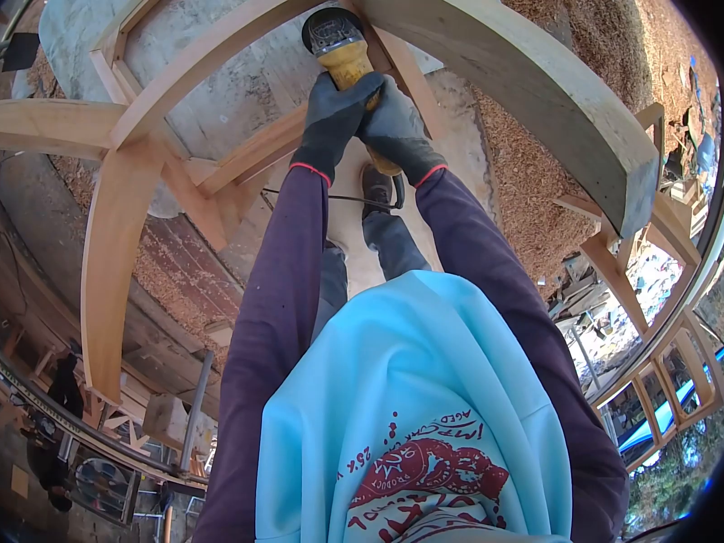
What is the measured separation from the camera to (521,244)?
1.21m

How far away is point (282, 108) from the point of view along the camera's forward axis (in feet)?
1.36

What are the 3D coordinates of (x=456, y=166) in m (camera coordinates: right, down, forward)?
(0.335, -0.360, 0.882)

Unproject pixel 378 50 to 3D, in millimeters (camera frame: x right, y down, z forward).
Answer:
(35, -341, 331)

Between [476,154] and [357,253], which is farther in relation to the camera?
[357,253]

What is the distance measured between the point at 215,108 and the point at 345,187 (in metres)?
0.57

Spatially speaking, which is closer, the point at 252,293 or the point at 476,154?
the point at 252,293

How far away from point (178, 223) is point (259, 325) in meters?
0.92

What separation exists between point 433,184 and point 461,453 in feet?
0.90

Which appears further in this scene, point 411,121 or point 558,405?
point 411,121

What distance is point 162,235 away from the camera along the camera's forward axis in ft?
3.00

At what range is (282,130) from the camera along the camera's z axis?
399 mm

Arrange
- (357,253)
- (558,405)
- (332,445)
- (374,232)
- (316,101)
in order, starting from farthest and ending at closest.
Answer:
(357,253) → (374,232) → (316,101) → (558,405) → (332,445)

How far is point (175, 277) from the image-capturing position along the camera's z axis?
106.3 centimetres

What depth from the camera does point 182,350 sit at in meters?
1.30

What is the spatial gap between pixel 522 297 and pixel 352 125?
267 mm

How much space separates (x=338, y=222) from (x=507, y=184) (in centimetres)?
71.6

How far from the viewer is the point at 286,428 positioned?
0.528 ft

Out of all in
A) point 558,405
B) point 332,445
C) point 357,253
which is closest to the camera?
point 332,445

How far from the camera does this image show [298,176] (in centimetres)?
27.8

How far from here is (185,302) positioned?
1.17 metres

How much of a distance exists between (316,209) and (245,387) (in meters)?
0.20

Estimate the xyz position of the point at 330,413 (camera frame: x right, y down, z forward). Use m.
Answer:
(-0.019, 0.095, 0.168)
